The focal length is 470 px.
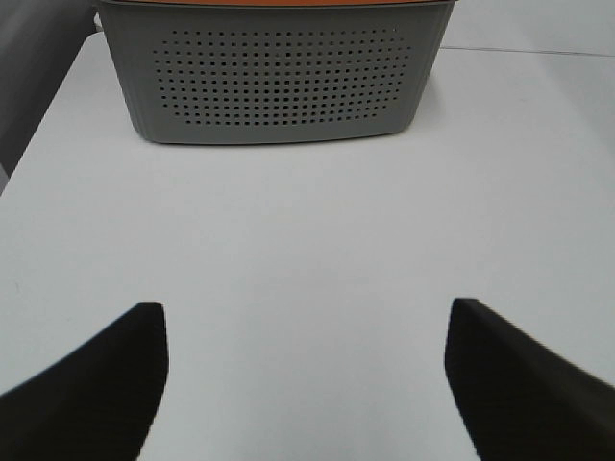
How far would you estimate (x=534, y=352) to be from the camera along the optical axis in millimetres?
90

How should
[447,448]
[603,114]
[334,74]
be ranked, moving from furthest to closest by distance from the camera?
[603,114]
[334,74]
[447,448]

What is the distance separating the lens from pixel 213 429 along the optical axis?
341 mm

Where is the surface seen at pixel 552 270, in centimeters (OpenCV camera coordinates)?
(23.5, 5.8, 45.6)

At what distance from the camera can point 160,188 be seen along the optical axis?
0.493 metres

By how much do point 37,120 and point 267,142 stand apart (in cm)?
37.3

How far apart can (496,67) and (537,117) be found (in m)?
0.117

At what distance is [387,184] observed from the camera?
0.519 metres

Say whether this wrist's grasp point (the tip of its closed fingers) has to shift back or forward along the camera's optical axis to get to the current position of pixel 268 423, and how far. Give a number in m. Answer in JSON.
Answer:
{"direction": "forward", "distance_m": 0.226}

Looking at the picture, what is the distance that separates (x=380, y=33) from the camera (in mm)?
455

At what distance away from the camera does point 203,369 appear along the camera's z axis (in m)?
0.370

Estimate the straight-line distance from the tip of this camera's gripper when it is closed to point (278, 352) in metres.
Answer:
0.275

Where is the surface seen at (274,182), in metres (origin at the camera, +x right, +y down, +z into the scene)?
(-0.034, -0.029, 0.510)

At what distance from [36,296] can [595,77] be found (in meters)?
0.759

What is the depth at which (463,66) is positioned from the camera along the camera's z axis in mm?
693

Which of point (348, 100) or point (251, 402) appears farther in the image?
point (348, 100)

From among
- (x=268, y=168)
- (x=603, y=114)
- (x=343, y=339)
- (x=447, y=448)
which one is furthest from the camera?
(x=603, y=114)

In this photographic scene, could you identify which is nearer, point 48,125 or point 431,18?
point 431,18

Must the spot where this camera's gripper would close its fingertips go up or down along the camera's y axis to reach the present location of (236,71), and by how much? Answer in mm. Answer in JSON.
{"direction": "up", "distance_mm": 165}

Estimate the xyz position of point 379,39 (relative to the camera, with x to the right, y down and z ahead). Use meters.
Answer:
(0.071, -0.164, 0.460)

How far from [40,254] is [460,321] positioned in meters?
0.422

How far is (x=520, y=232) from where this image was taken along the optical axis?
485 mm

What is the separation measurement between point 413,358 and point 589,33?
687 millimetres

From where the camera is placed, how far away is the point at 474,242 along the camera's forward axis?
472 mm

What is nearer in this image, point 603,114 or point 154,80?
point 154,80

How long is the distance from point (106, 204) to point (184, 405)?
223 millimetres

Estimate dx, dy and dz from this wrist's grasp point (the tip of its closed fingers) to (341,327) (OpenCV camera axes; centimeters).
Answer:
(3.0, 6.8, 28.0)
